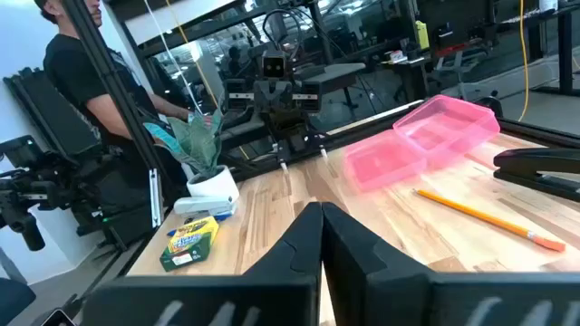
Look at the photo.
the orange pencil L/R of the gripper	Right
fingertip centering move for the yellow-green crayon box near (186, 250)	189 millimetres left; 244 millimetres down
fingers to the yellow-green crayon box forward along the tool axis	299 millimetres
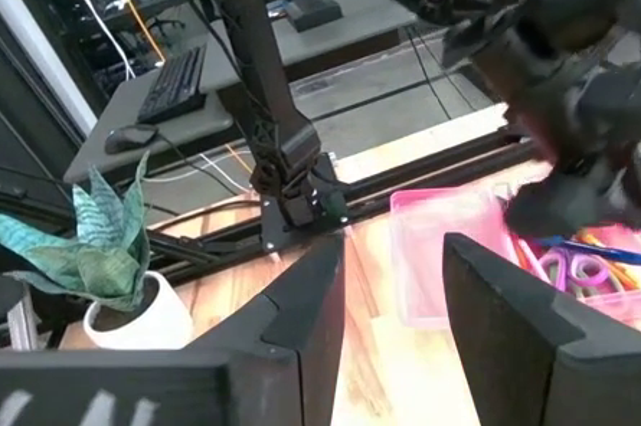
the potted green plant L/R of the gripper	Left
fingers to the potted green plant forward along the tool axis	291 millimetres
